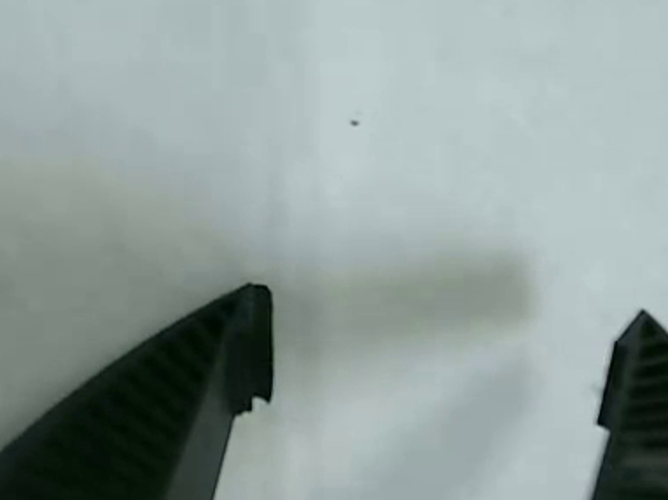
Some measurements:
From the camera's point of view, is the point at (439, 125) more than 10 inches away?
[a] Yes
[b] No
b
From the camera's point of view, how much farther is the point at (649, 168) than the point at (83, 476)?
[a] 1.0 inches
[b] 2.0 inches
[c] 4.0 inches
b
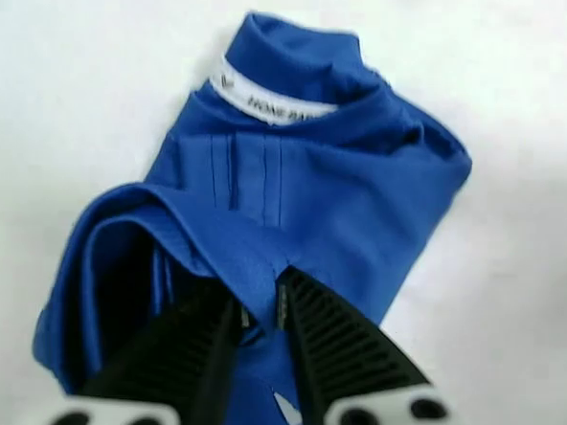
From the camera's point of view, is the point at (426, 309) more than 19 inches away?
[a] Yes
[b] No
b
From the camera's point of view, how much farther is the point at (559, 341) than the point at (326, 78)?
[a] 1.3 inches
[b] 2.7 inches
a
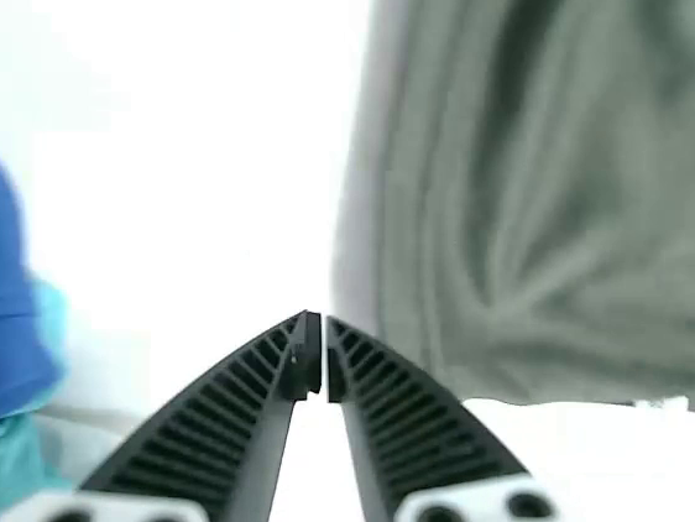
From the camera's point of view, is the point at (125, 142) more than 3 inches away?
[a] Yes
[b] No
a
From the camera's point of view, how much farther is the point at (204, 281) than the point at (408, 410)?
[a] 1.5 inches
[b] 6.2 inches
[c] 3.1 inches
c
